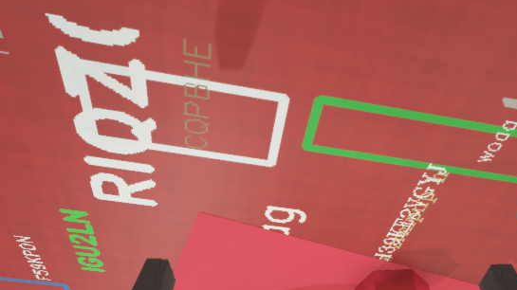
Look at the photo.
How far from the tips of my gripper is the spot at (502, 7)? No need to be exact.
8 cm
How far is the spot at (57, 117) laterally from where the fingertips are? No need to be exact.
9 cm to the left
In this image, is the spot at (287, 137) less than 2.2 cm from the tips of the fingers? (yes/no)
no
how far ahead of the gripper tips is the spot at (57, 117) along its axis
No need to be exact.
4 cm
